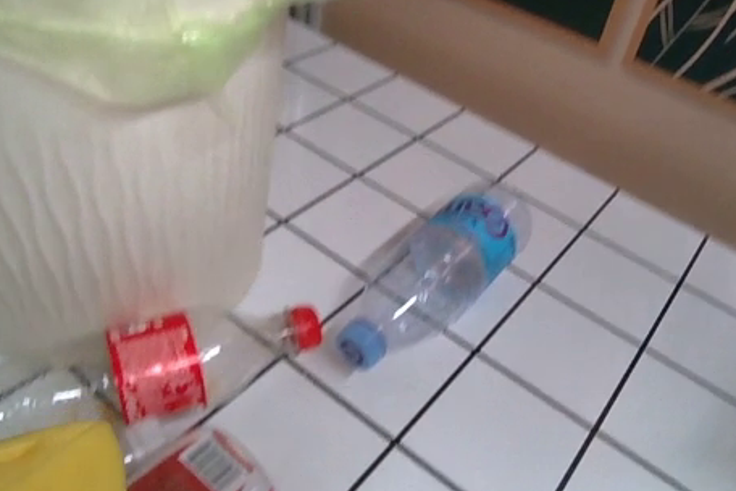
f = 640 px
To reach the bin at pixel (76,202) in this image, which way should the red-label bottle at pixel (155,375) go vertically? Answer: up
gripper close to the red-label bottle at pixel (155,375): should it move right or left to line up? Answer: left
what side of the gripper is the bin at pixel (76,202) on, horizontally speaking, in this image? Answer: left
